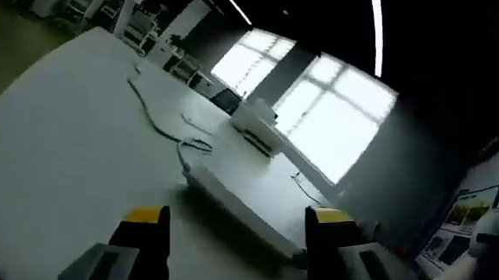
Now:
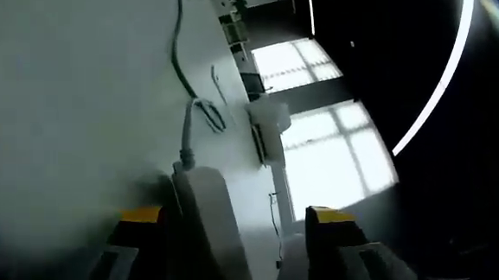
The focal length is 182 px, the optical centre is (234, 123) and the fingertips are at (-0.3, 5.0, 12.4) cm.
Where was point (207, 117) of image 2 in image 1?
[196, 148]
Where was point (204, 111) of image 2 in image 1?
[191, 146]
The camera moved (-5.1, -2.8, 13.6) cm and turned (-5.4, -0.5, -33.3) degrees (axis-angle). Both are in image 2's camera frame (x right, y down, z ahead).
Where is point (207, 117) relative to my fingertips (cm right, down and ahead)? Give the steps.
Match in image 1: (196, 148)
Lens distortion: too large to triangulate
Depth by eye ≈ 33.2 cm
Right of the camera = (x - centre x) × depth / focal length = (207 - 234) × 33.2 / 182 = -4.9 cm
Down from the camera = (y - centre y) × depth / focal length = (117 - 123) × 33.2 / 182 = -1.1 cm
Offset = (right, down, depth) - fingertips = (-4.9, -1.1, 33.2) - (-0.3, 5.0, 12.4) = (-4.6, -6.1, 20.8) cm
Is that point where the fingertips would close? no
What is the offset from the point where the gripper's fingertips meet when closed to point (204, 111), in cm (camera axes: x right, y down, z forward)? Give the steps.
Match in image 1: (191, 146)
Lens distortion: too large to triangulate
Depth by eye ≈ 32.2 cm
Right of the camera = (x - centre x) × depth / focal length = (204 - 234) × 32.2 / 182 = -5.3 cm
Down from the camera = (y - centre y) × depth / focal length = (111 - 123) × 32.2 / 182 = -2.1 cm
Offset = (right, down, depth) - fingertips = (-5.3, -2.1, 32.2) - (-0.3, 5.0, 12.4) = (-5.0, -7.1, 19.8) cm
Is that point where the fingertips would close? no
